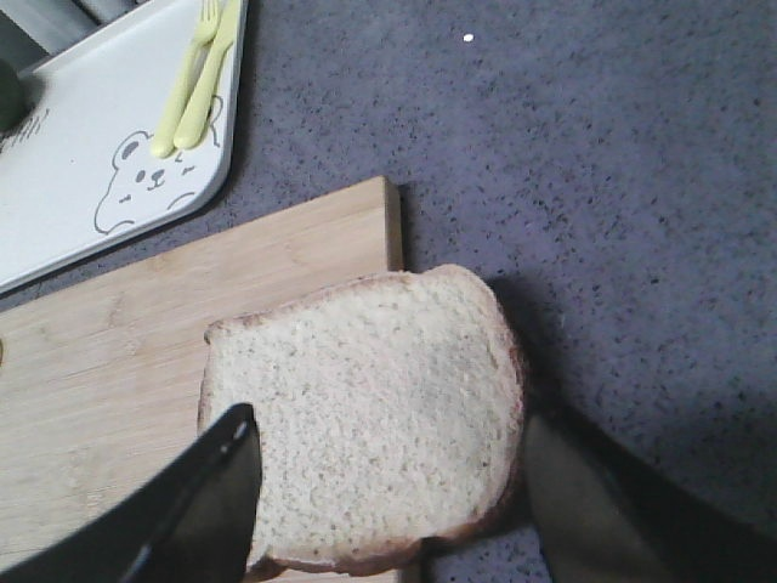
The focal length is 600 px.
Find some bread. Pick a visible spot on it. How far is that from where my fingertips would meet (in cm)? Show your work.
Where the fingertips would meet: at (400, 441), depth ~ 11.7 cm
Bread: at (366, 401), depth ~ 21.7 cm
Ahead = object depth - fingertip depth = 21.7 - 11.7 = 10.0 cm
Right of the fingertips ~ -1.0 cm
Down from the fingertips ~ 1.3 cm
Distance = sqrt(ahead**2 + right**2 + down**2) = sqrt(10.0**2 + (-1.0)**2 + 1.3**2) = 10.1 cm
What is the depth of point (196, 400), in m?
0.28
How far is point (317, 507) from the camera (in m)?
0.21
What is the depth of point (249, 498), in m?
0.10
